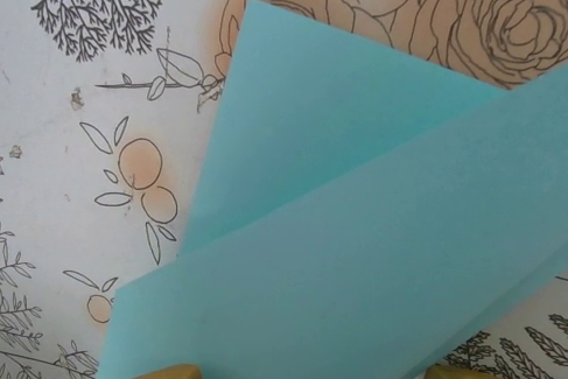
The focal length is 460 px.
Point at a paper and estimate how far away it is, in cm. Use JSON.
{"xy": [384, 292], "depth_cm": 8.0}
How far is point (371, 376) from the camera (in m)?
0.08
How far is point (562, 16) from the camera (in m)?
0.07
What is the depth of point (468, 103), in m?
0.07
